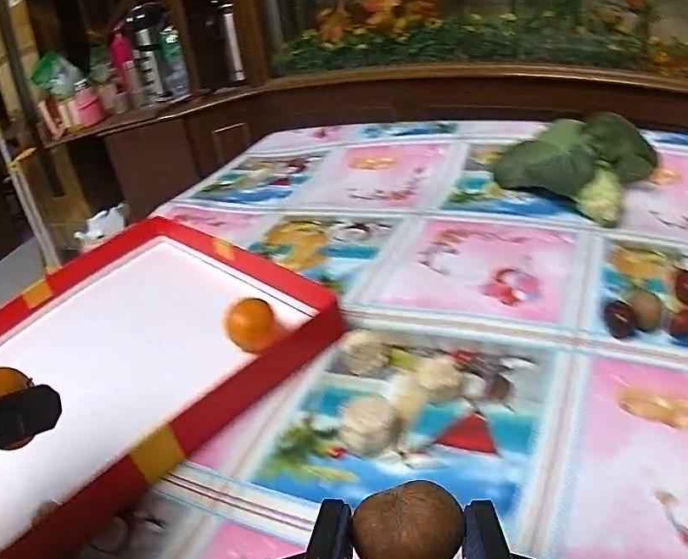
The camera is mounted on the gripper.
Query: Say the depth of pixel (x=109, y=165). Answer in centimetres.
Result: The camera is 200.9 centimetres from pixel (x=109, y=165).
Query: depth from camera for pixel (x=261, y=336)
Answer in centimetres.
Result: I'd say 30.3 centimetres.
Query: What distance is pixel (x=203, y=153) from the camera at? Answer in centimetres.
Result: The depth is 152.4 centimetres.
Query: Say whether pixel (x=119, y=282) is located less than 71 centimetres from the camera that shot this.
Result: yes
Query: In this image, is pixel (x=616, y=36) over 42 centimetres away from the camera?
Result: yes
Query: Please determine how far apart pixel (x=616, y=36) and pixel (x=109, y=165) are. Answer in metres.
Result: roughly 1.874 metres
